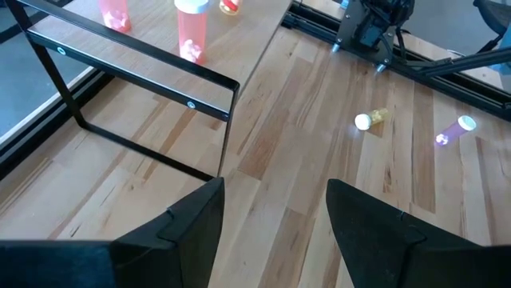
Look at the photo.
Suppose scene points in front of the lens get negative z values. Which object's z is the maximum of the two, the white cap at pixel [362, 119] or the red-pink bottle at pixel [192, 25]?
the red-pink bottle
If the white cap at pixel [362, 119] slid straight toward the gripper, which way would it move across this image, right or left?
left
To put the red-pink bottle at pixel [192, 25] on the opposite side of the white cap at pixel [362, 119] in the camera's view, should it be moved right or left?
right
